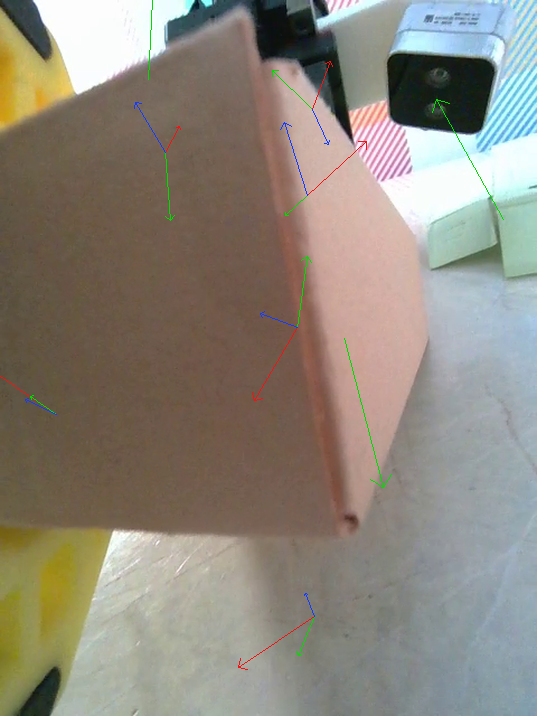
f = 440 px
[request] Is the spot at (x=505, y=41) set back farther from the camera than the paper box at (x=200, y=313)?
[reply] yep
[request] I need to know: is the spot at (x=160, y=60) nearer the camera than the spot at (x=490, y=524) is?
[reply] yep
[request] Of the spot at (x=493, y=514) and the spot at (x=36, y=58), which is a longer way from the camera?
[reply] the spot at (x=493, y=514)
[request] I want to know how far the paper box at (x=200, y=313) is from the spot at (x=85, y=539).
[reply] 5cm
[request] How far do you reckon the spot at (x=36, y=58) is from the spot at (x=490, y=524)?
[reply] 11cm
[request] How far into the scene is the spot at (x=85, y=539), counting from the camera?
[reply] 7cm
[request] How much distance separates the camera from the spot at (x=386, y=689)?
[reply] 7cm
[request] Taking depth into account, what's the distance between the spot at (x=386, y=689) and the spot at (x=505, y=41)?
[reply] 22cm
